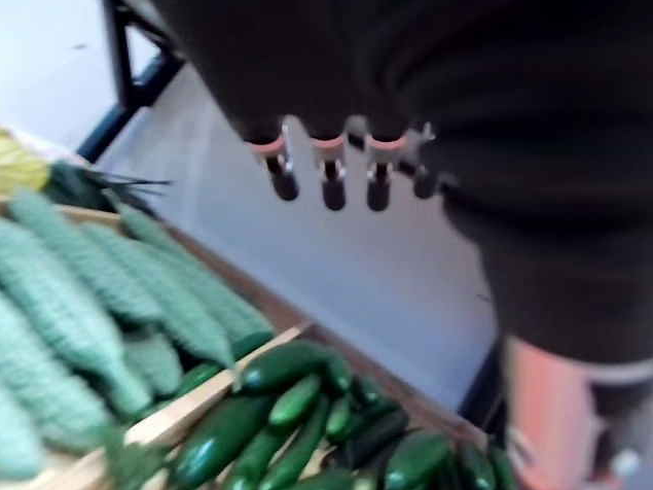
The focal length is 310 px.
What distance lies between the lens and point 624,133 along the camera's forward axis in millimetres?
45

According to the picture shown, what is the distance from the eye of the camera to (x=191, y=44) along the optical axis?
73mm

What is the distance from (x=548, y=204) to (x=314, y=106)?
58 millimetres

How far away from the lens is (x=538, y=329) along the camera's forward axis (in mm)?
81

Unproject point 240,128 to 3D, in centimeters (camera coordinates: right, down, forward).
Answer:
(-2.6, -3.6, 9.8)

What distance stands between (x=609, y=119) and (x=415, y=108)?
0.03m

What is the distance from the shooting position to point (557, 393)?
0.09 meters

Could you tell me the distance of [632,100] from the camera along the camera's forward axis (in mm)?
42

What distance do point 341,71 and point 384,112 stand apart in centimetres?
1.7

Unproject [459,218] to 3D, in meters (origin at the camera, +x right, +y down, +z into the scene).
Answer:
(0.031, -0.006, 0.072)

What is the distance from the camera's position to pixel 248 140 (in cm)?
11.0

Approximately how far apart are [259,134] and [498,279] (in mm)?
86

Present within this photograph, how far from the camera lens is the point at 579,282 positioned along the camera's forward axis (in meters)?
0.07

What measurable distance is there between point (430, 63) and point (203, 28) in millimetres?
48

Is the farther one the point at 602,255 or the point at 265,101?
the point at 265,101

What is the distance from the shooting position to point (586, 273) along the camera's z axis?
0.06 meters

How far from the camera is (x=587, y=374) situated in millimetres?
81

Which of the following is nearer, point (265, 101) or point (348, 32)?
point (348, 32)

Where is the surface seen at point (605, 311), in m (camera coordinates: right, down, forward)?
(0.064, 0.015, 0.069)

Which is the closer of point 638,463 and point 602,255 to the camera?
point 602,255
